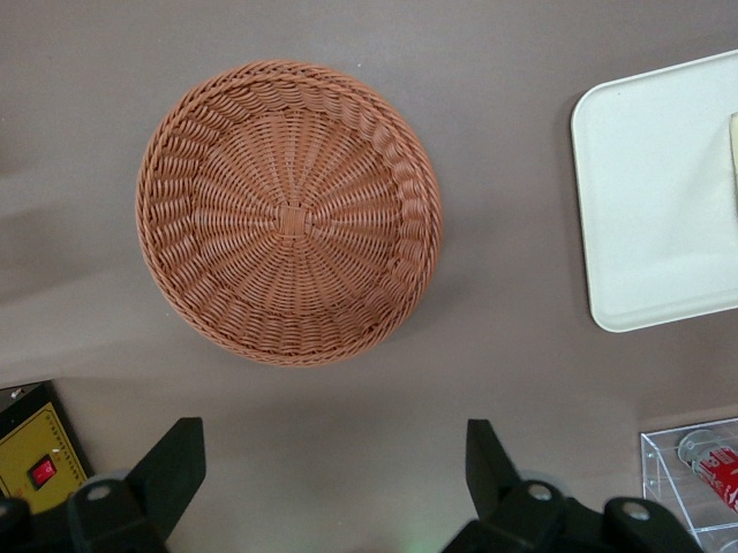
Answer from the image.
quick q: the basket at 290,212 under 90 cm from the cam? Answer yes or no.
yes
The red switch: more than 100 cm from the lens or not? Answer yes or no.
no
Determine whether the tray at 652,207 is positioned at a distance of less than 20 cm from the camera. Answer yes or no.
no
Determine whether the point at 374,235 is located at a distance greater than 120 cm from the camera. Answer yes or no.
no
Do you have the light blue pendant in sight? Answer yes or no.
no
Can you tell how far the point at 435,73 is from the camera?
43 cm
